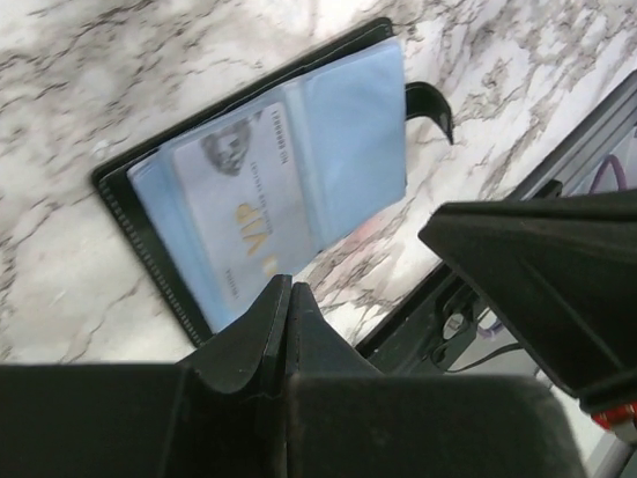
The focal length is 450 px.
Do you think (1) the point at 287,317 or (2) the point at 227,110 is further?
(2) the point at 227,110

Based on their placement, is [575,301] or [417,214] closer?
[575,301]

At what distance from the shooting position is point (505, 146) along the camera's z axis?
366 mm

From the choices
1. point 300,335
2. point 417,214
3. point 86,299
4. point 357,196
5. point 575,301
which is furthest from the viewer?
point 417,214

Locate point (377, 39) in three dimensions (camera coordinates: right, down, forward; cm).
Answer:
(2.9, -9.6, 21.9)

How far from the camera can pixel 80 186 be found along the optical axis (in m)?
0.158

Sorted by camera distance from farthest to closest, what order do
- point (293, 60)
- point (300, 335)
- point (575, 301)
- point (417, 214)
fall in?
point (417, 214) > point (293, 60) > point (575, 301) > point (300, 335)

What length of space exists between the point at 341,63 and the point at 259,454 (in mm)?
177

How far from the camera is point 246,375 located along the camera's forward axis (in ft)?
0.238

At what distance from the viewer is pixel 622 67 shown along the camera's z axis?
0.476 meters

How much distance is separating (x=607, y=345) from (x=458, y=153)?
0.636 feet

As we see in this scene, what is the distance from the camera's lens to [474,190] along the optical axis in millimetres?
359

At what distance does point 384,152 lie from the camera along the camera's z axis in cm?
23.8

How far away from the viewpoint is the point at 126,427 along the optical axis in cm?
3.0

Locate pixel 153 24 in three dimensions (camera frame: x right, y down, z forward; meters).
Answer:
(-0.057, -0.074, 0.153)

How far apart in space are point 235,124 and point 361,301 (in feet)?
0.563

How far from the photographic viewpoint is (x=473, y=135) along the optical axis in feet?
1.065

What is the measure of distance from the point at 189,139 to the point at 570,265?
140 mm

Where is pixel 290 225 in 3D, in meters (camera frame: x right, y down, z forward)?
(-0.014, -0.007, 0.221)

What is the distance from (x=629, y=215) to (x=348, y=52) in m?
0.133

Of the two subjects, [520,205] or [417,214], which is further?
[417,214]

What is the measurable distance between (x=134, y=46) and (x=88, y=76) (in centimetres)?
1.9

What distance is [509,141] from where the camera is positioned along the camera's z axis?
0.366 meters
